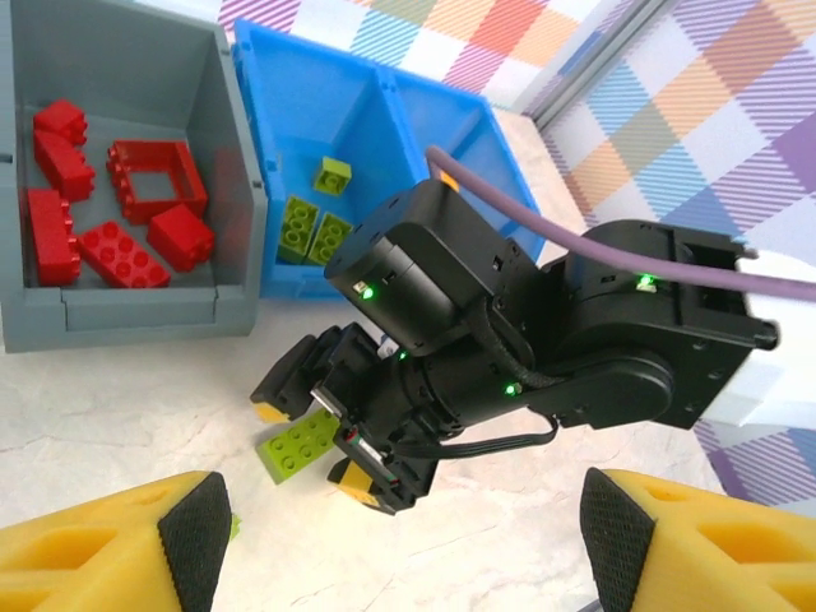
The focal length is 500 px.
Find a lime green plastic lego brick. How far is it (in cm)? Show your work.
Pixel: (333, 177)
Endpoints: (328, 192), (338, 161)
Span in the image = sqrt((338 - 328)^2 + (192 - 161)^2) = 33 px
Actual span: about 3.6 cm
Depth = focal length * actual span / span in the image = 500 * 3.6 / 33 = 54.5 cm
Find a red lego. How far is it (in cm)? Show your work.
Pixel: (117, 258)
Endpoints: (105, 279), (139, 244)
Span in the image = sqrt((139 - 105)^2 + (279 - 244)^2) = 49 px
Actual span: about 3.6 cm
Depth = focal length * actual span / span in the image = 500 * 3.6 / 49 = 36.7 cm
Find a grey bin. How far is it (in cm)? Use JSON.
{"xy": [148, 73], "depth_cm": 42.3}
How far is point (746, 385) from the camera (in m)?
0.187
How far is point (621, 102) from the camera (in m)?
0.843
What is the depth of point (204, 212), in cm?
44.1
